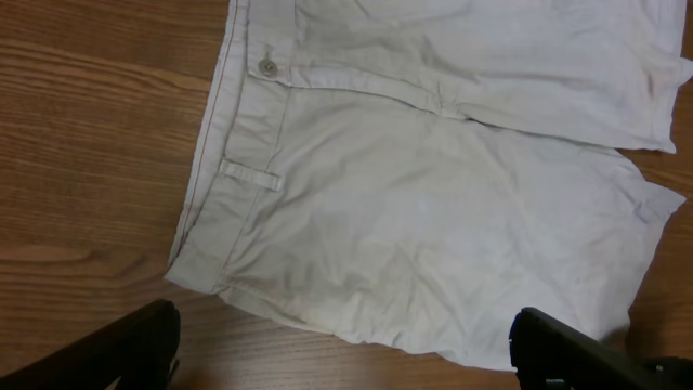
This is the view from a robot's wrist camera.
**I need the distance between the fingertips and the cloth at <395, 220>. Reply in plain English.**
Distance from the claw tips to the cloth at <395, 220> is estimated at 25.6 cm.

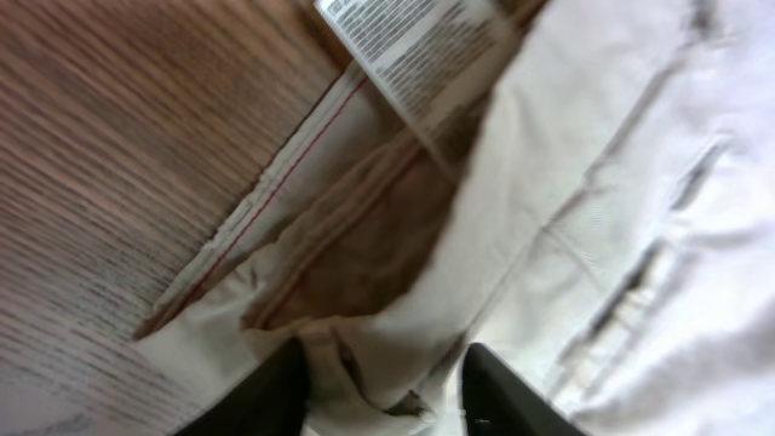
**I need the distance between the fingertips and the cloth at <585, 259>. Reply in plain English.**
Distance from the claw tips to the cloth at <585, 259> is estimated at 9.1 cm.

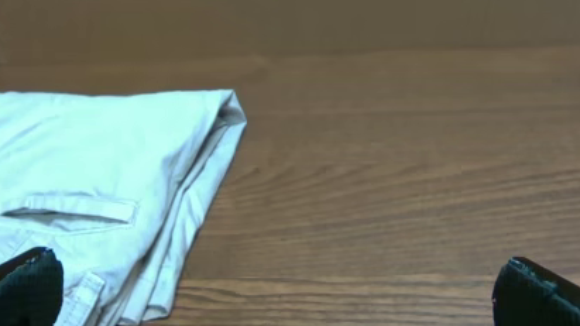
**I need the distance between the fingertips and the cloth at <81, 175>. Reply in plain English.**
Distance from the claw tips to the cloth at <81, 175> is estimated at 28.0 cm.

